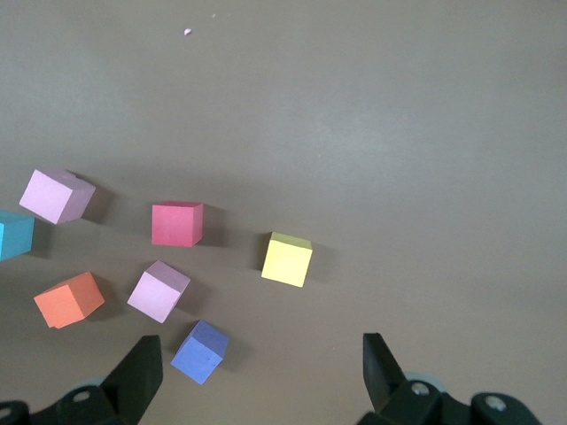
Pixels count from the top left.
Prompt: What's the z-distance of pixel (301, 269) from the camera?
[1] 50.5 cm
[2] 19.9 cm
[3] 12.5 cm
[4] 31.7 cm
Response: [1] 50.5 cm

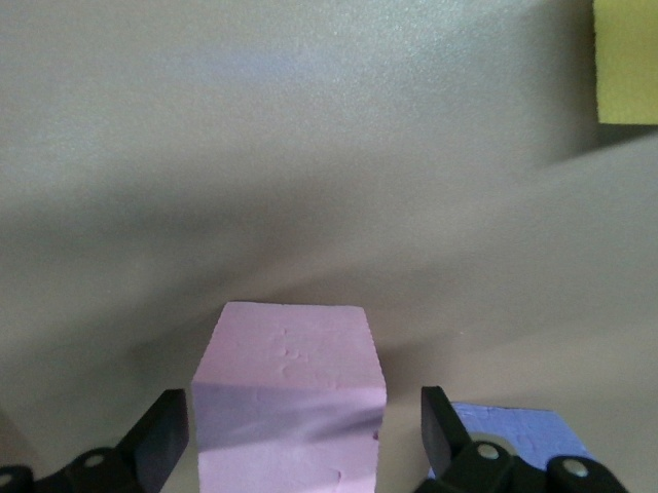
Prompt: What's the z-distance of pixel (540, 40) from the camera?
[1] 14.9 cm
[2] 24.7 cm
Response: [1] 14.9 cm

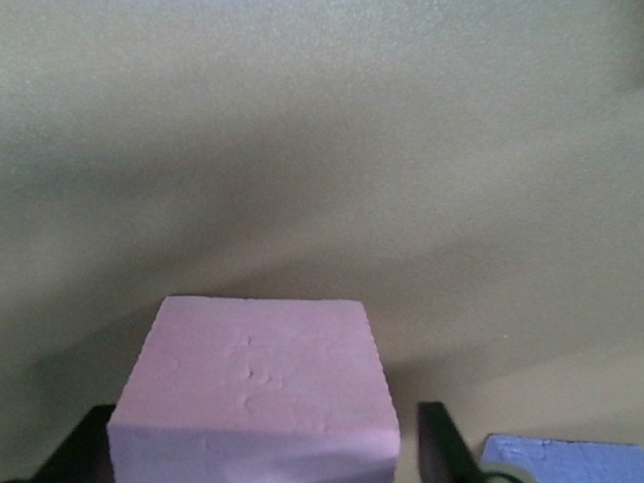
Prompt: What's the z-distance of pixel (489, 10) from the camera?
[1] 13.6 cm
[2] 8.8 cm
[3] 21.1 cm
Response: [1] 13.6 cm

